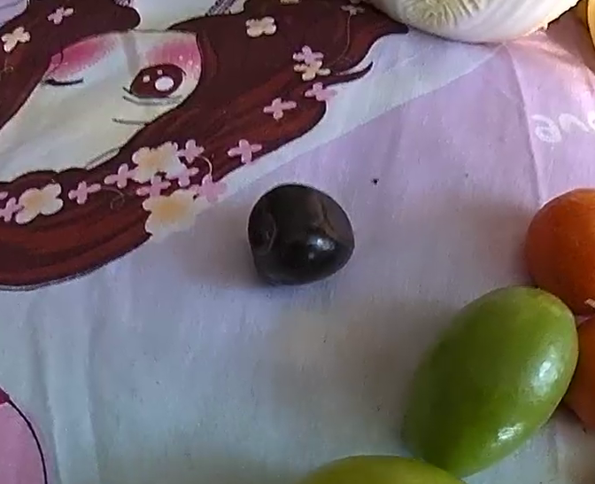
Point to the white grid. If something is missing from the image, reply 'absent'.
absent

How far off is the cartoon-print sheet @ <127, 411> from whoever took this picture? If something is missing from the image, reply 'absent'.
roughly 134 millimeters

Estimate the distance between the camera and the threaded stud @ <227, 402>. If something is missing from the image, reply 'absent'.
absent

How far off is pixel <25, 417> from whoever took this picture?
roughly 132 millimeters

